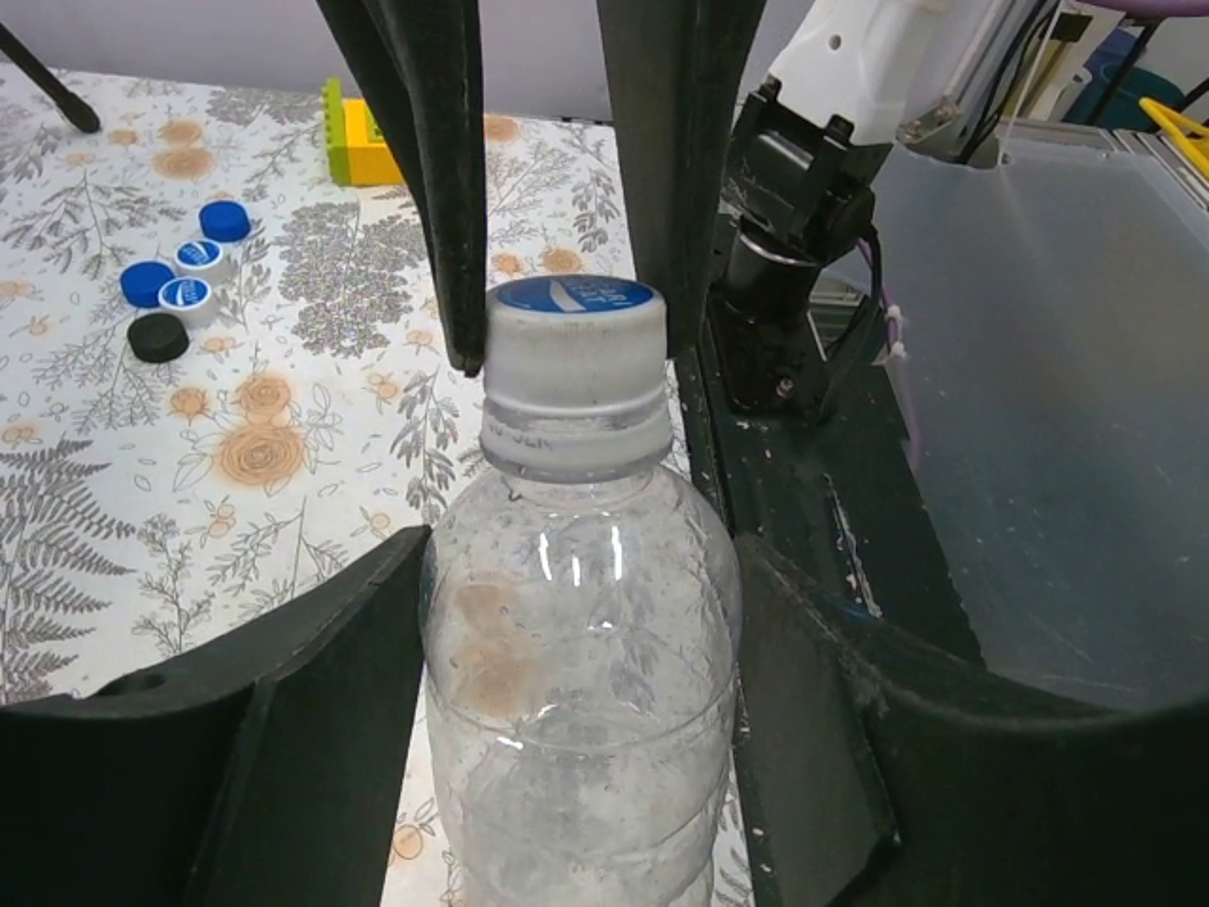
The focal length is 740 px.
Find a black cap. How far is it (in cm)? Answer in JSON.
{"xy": [157, 339], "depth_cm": 41.3}
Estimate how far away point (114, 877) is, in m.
0.057
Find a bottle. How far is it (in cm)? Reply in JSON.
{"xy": [580, 615], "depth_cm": 11.6}
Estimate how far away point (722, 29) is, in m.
0.093
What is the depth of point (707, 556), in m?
0.128
